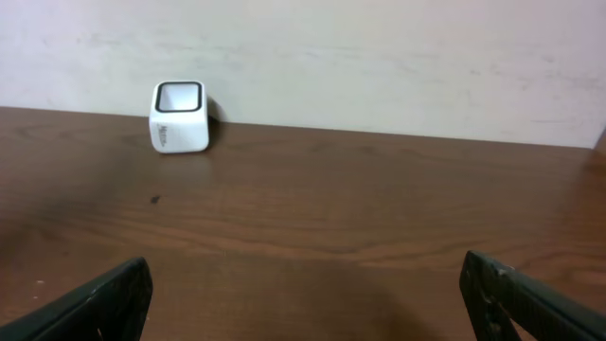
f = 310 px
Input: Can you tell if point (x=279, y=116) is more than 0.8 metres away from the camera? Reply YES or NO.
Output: NO
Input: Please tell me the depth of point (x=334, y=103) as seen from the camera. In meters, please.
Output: 0.586 metres
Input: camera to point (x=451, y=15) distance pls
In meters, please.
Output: 0.496 metres
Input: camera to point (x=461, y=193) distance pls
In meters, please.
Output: 0.435 metres
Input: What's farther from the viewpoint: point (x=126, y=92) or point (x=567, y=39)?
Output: point (x=126, y=92)
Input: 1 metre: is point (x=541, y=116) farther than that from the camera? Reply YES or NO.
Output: NO
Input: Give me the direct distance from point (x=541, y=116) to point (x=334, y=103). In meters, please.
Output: 0.385 metres
